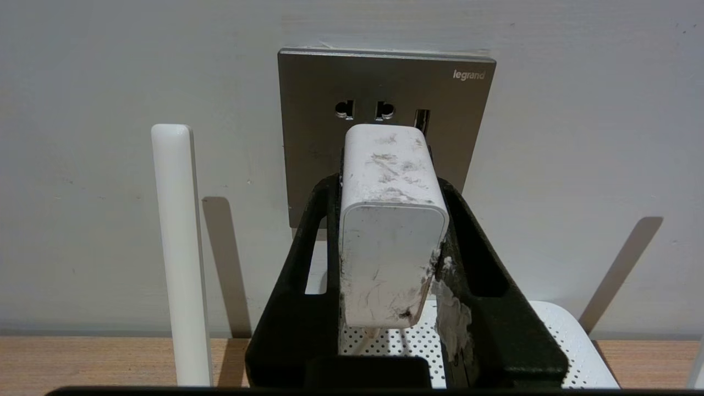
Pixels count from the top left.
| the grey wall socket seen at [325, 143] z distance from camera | 163mm |
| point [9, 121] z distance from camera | 160mm |
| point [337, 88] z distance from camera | 149mm |
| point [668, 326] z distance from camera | 259mm |
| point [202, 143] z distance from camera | 168mm |
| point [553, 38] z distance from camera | 149mm |
